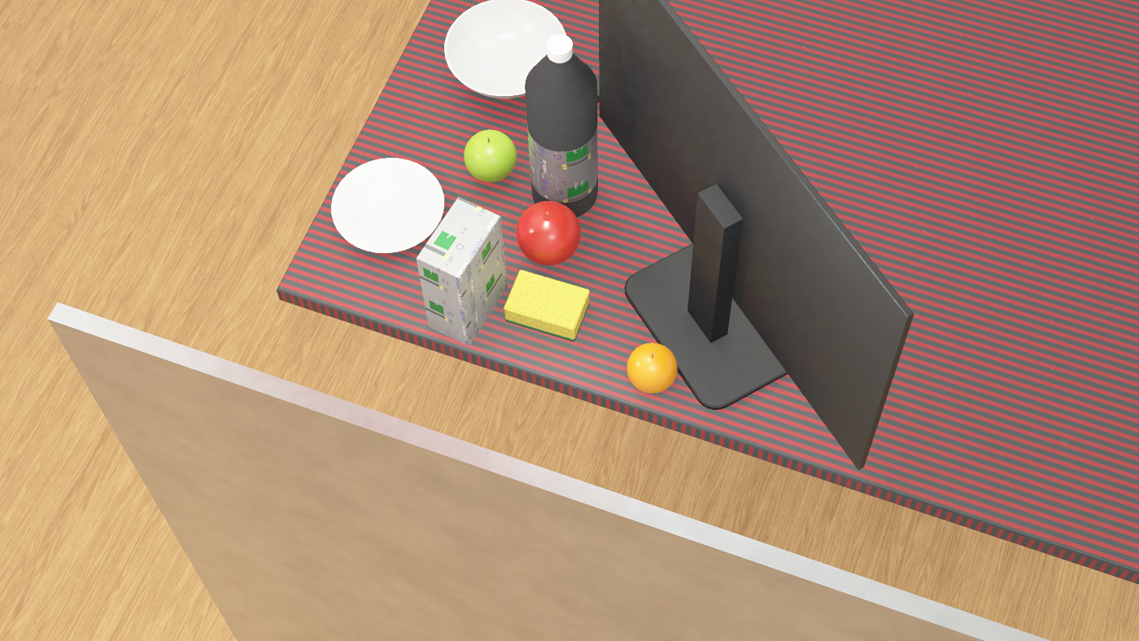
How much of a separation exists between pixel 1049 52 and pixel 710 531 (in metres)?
1.131

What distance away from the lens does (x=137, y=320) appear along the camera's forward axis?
10.453ft

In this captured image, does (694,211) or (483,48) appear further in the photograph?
(483,48)

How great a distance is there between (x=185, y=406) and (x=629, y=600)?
1.616ft

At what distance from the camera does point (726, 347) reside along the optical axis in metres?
2.121

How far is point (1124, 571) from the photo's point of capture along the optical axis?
1.985 metres

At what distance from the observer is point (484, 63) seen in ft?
7.717

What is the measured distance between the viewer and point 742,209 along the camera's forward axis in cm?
188.7

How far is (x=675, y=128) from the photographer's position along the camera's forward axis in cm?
195.9

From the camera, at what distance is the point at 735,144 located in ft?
5.954

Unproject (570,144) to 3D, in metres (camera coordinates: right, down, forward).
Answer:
(0.002, -0.217, 2.083)

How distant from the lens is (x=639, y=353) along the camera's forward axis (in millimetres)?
2070

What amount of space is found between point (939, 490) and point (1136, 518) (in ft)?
0.766

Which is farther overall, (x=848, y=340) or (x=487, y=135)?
(x=487, y=135)

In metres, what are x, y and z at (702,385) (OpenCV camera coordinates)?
(0.165, 0.081, 2.096)

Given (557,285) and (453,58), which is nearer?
(557,285)

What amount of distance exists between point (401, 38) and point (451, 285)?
1.593 m
